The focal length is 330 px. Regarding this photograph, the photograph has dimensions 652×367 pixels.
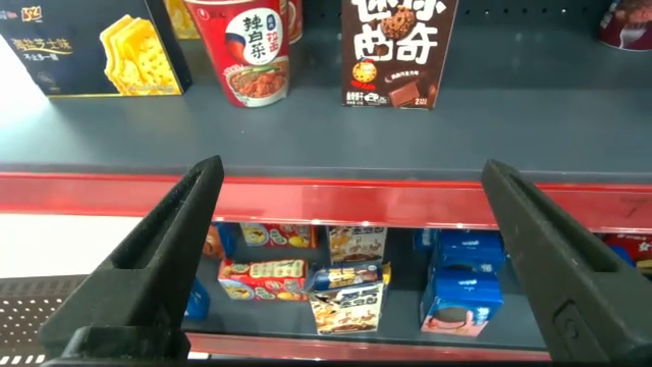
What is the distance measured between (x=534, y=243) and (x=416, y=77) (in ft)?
0.779

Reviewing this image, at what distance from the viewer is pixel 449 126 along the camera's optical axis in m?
0.315

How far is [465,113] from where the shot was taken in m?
0.328

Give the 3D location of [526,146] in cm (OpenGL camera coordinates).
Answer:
(17.9, 3.6, -30.0)

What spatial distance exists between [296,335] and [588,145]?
49.5 centimetres

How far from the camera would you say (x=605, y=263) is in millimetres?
79

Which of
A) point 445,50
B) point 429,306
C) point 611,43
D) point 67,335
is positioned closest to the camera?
point 67,335

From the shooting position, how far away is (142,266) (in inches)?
3.21

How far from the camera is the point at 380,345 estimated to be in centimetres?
56.4

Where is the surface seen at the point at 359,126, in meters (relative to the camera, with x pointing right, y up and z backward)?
(0.032, 0.056, -0.314)

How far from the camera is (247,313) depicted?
0.605 metres

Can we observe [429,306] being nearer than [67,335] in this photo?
No

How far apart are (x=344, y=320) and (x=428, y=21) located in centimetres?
43.2

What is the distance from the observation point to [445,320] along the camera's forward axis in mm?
525

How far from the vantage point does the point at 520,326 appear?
23.26 inches

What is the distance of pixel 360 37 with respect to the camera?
278 millimetres

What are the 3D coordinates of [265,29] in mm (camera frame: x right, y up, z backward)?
(-49, 129, -278)

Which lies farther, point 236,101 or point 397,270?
point 397,270

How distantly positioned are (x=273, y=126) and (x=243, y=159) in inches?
1.90

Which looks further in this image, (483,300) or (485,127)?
(483,300)

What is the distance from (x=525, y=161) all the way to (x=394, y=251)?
0.403 metres

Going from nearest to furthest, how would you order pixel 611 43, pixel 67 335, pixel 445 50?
pixel 67 335, pixel 445 50, pixel 611 43

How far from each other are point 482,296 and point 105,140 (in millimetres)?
496
